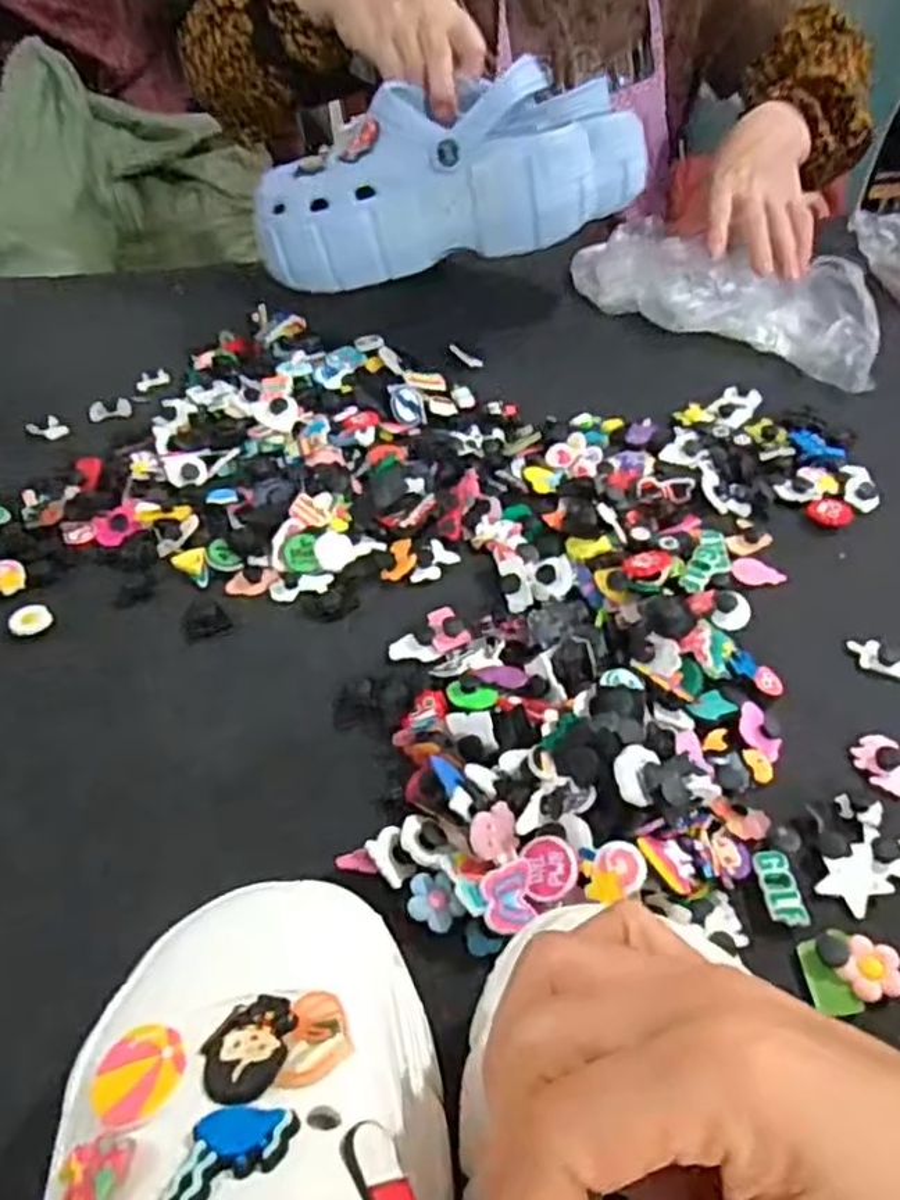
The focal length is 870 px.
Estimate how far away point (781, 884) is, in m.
0.342
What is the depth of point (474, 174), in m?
0.547
